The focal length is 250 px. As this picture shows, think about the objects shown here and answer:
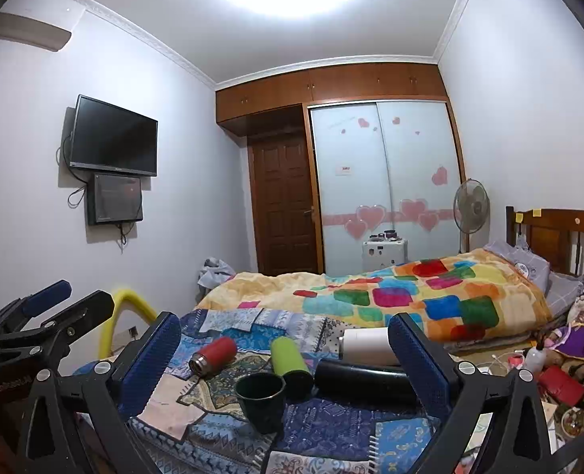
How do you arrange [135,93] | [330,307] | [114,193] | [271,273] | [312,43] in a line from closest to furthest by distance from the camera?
[330,307], [114,193], [135,93], [312,43], [271,273]

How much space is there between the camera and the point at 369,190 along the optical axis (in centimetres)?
226.5

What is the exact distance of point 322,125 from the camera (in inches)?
91.47

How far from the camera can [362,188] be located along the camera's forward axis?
228.1 centimetres

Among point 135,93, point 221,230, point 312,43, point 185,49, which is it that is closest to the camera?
point 135,93

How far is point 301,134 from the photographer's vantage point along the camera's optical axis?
295.8 cm

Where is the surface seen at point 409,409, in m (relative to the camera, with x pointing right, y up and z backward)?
(0.196, -0.279, -0.297)

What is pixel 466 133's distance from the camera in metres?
1.75

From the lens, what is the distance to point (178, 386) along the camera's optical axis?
407 mm

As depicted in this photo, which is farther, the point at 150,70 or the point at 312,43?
the point at 312,43

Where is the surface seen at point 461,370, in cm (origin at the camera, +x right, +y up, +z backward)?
(6.2, -4.7, -6.4)

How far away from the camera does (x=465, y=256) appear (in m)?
1.16

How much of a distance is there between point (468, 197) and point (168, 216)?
234.3 cm

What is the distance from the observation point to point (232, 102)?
247.7cm

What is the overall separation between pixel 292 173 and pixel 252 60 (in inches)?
58.19

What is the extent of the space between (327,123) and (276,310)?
6.809ft

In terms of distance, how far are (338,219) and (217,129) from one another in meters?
1.69

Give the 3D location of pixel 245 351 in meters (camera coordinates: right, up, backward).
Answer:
(-0.119, -0.293, -0.581)

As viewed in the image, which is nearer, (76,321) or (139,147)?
(76,321)

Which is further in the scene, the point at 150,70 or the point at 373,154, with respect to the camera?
the point at 373,154

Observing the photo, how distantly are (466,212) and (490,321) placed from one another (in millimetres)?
1208

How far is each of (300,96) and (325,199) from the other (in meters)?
1.14

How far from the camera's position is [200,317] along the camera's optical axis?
93.2cm
